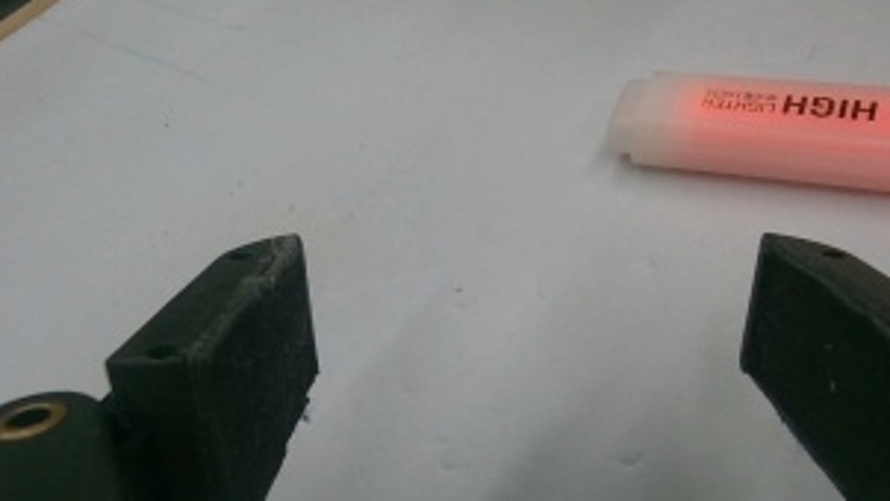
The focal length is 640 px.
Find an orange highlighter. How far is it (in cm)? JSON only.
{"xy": [876, 131], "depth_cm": 13.5}
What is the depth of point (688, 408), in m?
0.125
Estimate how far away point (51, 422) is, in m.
0.070
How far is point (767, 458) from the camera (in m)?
0.116
